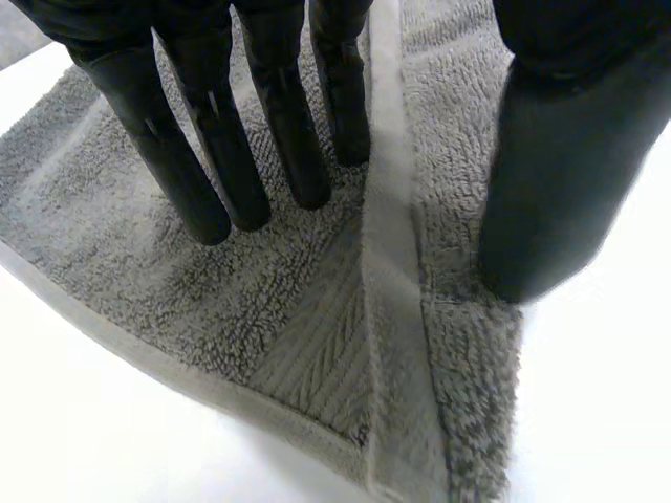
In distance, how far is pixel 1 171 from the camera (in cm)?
22.0

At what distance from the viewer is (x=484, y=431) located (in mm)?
102

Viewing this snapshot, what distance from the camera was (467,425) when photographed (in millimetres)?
103

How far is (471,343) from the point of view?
0.112m

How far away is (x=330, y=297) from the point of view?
0.138 m

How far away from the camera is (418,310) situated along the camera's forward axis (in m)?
0.121

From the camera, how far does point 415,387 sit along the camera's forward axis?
10.9 cm

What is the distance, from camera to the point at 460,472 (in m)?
0.099

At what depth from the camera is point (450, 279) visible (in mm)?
125
